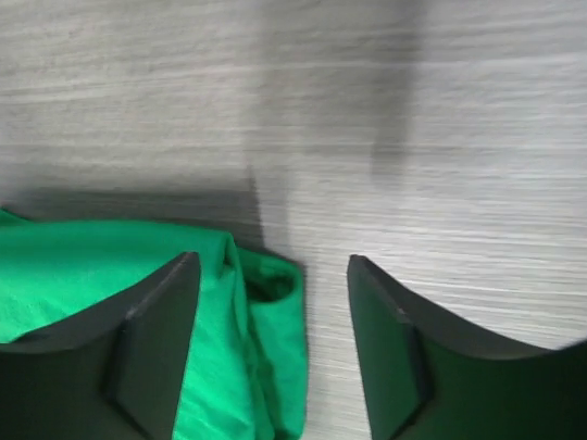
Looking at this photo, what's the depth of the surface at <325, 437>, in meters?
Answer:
It's about 0.282m away.
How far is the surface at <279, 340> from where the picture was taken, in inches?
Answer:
Estimated at 8.6in.
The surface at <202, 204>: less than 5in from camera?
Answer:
No.
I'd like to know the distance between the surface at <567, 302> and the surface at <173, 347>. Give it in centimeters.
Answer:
Around 16.4cm, point to point.
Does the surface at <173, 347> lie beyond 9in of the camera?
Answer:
No.
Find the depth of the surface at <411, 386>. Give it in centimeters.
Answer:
It's roughly 7.6cm from the lens.
